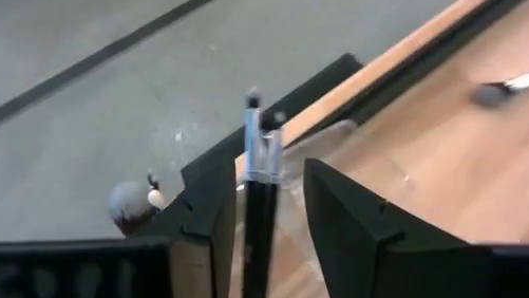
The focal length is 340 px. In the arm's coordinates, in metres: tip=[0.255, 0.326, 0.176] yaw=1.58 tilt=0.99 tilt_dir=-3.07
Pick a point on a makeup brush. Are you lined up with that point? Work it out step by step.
Makeup brush: at (494, 93)
Where the gripper would land, going straight down: (279, 273)
Offset right in the image ≈ 0.189 m
Offset up in the image ≈ 0.133 m
Image right, in the arm's axes = (cos(yaw), sin(yaw)) = (cos(1.58), sin(1.58)) = (-0.009, 1.000)
Image up, in the arm's axes = (-sin(yaw), cos(yaw)) = (-1.000, -0.009)
Move = offset right × image right + offset up × image up = 0.189 × (-0.009, 1.000) + 0.133 × (-1.000, -0.009) = (-0.135, 0.188) m
Goal = tip + move = (0.255, 0.326) + (-0.135, 0.188) = (0.120, 0.514) m
Distance to move = √((-0.135)² + 0.188²) = 0.231 m
Lined up (within 0.02 m)? 0.231 ≥ 0.02, so no
